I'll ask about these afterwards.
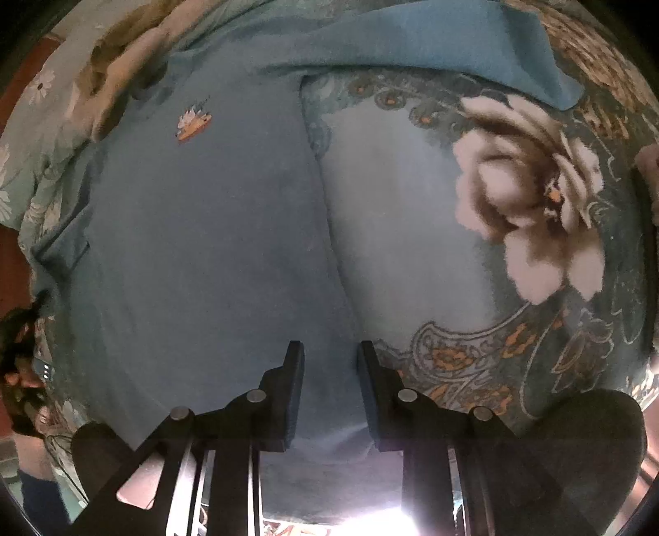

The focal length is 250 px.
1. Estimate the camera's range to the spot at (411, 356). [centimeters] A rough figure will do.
about 14 cm
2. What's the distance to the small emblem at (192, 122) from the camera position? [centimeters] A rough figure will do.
about 18 cm
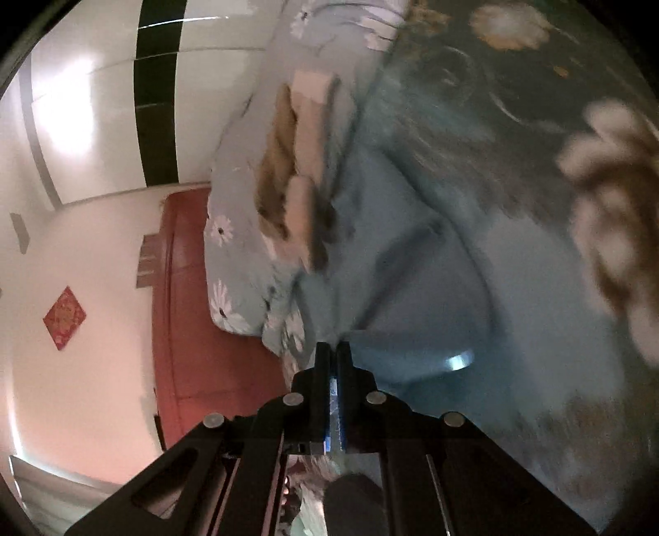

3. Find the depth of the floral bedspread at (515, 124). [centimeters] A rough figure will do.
about 12 cm
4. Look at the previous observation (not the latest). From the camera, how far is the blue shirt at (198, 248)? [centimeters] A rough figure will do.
about 17 cm
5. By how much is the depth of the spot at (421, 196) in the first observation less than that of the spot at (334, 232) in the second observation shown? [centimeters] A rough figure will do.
29 cm
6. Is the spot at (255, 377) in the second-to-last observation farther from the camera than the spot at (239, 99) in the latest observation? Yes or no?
no
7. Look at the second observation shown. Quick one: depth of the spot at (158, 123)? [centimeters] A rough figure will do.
about 107 cm
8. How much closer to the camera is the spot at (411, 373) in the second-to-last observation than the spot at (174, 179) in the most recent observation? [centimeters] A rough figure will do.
132 cm
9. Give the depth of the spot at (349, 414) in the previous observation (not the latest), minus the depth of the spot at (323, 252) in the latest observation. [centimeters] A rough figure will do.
-31 cm
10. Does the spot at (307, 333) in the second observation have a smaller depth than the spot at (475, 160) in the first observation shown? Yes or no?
no
